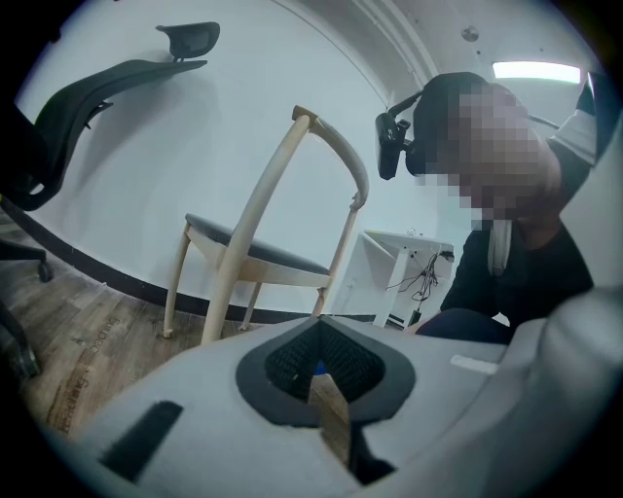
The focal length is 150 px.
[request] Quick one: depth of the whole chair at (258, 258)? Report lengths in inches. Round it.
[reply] 9 in.
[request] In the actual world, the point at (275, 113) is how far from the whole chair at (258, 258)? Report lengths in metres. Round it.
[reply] About 0.80 m, straight-line.
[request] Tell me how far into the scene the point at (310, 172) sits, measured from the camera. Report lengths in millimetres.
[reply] The point at (310, 172) sits about 755 mm away.
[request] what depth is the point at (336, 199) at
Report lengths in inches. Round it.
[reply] Its depth is about 35 in.
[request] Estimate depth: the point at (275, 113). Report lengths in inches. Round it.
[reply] 23 in from the camera.
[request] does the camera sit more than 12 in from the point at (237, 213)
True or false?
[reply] true
